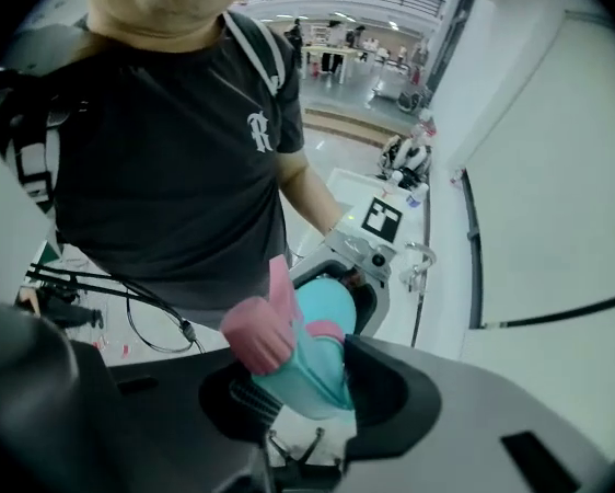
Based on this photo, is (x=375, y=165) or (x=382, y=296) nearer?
(x=382, y=296)

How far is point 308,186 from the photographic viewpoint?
37.9 centimetres

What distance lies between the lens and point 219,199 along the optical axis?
8.16 inches

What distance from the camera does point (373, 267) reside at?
0.652ft

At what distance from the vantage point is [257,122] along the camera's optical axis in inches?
7.96

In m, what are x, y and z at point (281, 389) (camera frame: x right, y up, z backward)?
(-0.013, -0.064, -0.060)

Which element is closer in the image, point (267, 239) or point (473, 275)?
point (267, 239)

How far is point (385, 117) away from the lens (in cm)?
232.2

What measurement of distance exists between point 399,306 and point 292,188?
58.3 cm

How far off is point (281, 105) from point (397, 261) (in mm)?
685

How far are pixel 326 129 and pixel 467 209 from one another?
2.298 meters

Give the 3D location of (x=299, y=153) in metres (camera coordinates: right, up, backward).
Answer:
(-0.021, 0.215, -0.358)

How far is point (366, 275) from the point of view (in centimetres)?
20.1

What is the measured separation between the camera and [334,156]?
2125 millimetres

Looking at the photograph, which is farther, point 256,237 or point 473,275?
point 473,275

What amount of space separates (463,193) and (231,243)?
2.321 meters

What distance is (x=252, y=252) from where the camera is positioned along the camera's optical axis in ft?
0.937
